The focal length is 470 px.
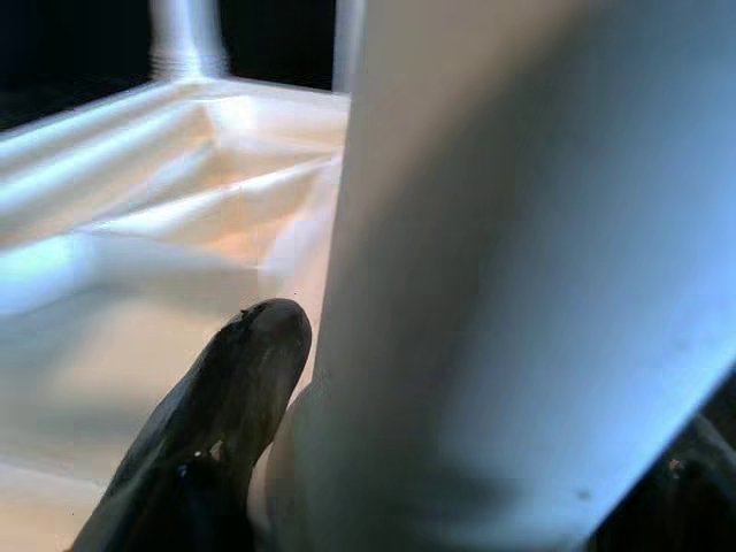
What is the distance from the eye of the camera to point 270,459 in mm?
65

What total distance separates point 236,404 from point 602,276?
4.9 centimetres

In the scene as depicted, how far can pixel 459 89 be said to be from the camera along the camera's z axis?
0.157ft

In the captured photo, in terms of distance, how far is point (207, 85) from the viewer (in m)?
0.458

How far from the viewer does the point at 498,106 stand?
1.84 inches

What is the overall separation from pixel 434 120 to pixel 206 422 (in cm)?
4.7

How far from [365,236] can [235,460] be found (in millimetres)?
34

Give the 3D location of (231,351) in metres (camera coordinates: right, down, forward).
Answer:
(-0.021, 0.013, 0.072)

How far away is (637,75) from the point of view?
0.042 m

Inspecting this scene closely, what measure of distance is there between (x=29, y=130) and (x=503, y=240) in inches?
14.43

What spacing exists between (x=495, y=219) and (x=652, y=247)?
0.016 metres

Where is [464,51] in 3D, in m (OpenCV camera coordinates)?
(0.010, -0.022, 0.047)

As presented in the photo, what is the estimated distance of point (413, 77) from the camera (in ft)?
0.168

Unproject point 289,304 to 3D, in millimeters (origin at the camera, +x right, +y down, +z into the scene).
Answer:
(-15, 7, 90)

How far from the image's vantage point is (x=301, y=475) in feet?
0.206

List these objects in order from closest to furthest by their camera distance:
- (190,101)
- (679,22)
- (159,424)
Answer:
(679,22) < (159,424) < (190,101)

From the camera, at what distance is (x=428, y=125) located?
0.051 metres

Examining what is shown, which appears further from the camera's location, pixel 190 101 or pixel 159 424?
pixel 190 101

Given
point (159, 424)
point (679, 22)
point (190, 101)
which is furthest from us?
point (190, 101)

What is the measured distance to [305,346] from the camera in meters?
0.087

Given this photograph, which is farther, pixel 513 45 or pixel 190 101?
pixel 190 101
